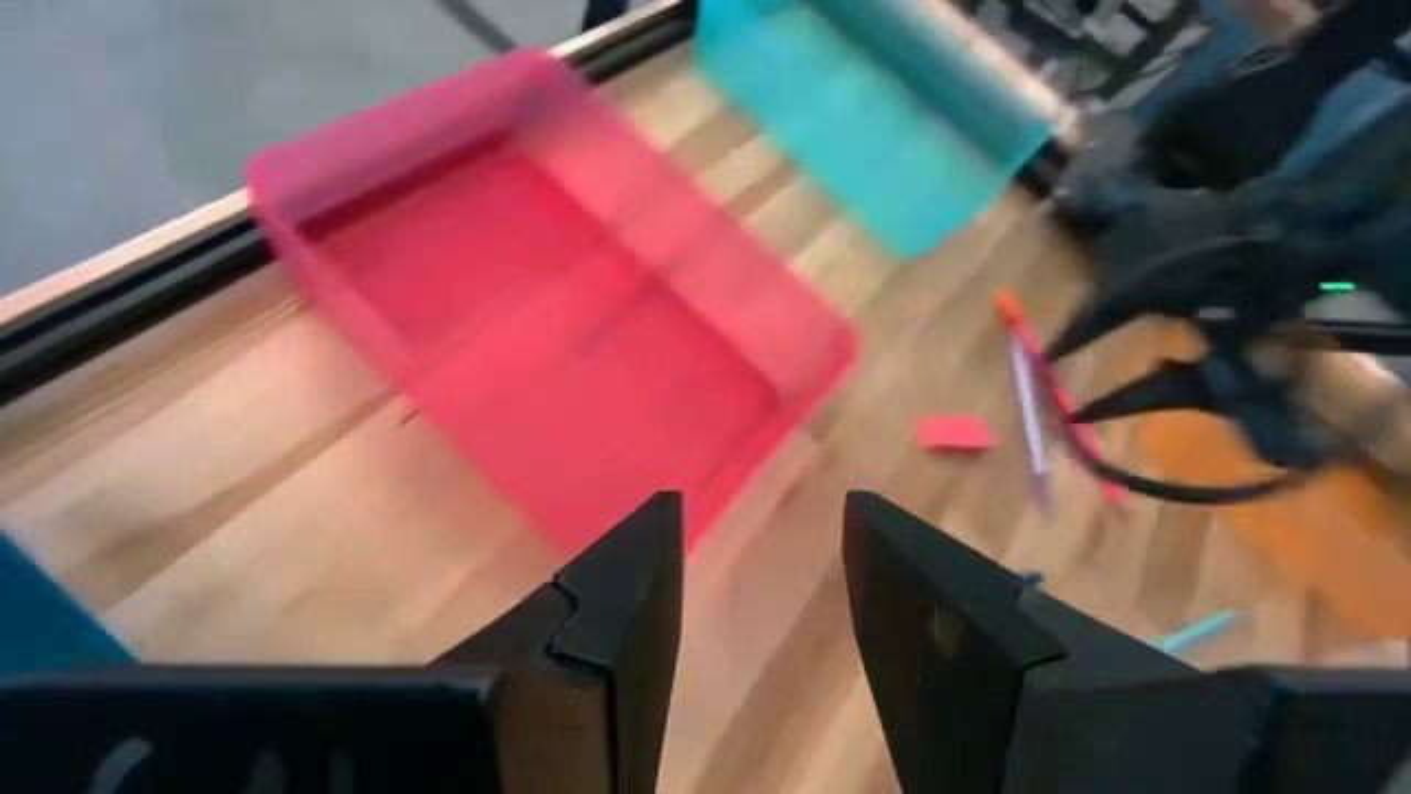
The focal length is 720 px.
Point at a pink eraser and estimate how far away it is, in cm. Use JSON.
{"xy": [953, 431], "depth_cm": 47.1}
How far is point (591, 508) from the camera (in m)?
0.358
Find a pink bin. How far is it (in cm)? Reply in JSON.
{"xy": [521, 261], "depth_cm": 40.9}
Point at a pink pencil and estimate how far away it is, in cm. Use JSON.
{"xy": [1006, 301], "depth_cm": 55.4}
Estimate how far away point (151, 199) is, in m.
1.253
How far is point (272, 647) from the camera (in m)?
0.284
